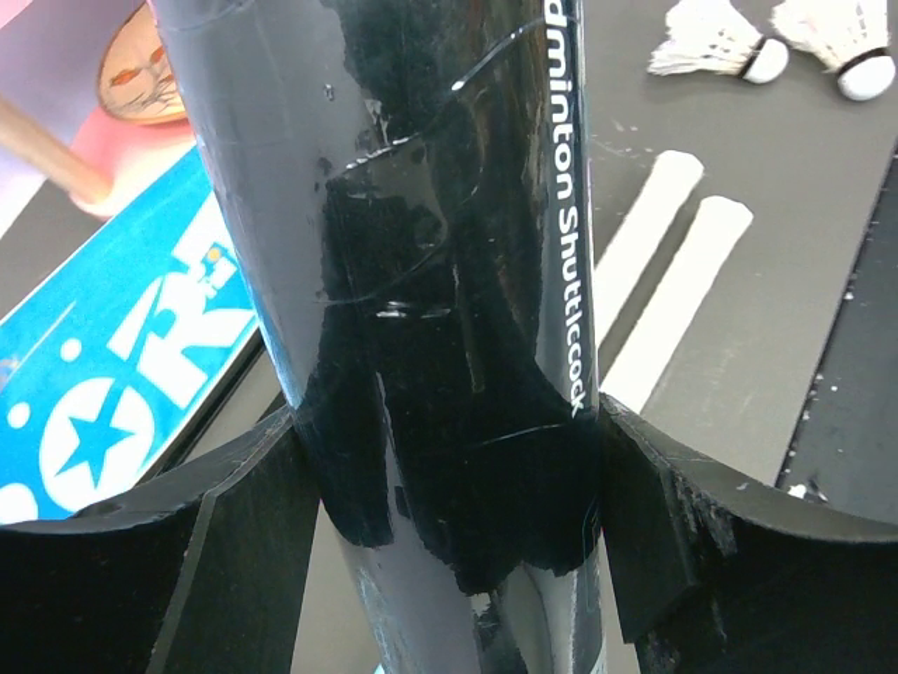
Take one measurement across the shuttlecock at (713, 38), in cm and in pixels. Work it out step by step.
Real span ≈ 7.5 cm
Opposite edges: (668, 35), (784, 45)
Span in the image = √((784 - 668)² + (45 - 35)²) = 116 px
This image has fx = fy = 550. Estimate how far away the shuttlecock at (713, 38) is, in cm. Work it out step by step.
Distance = focal length × real span / span in the image = 550 × 7.5 / 116 = 35.6 cm
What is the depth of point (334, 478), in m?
0.107
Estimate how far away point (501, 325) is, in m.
0.087
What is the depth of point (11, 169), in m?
0.560
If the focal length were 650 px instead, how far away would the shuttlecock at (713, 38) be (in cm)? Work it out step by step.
Distance = focal length × real span / span in the image = 650 × 7.5 / 116 = 42.0 cm
